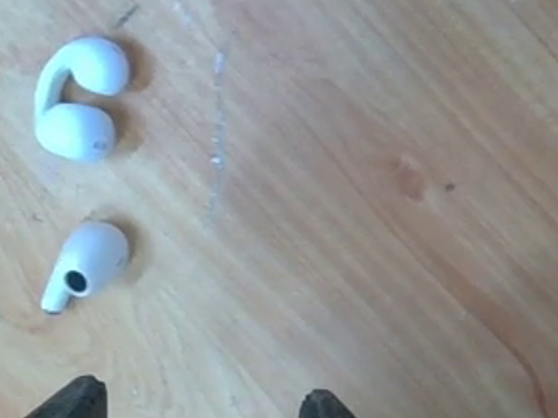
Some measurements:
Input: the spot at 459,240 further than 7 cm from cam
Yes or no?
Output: yes
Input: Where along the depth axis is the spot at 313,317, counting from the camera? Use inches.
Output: ~7.4 in
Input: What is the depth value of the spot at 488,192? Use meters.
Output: ~0.170 m
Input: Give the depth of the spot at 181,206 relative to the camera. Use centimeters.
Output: ~19.2 cm
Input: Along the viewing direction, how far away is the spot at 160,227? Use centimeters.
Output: ~19.5 cm
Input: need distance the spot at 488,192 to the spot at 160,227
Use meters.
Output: ~0.075 m
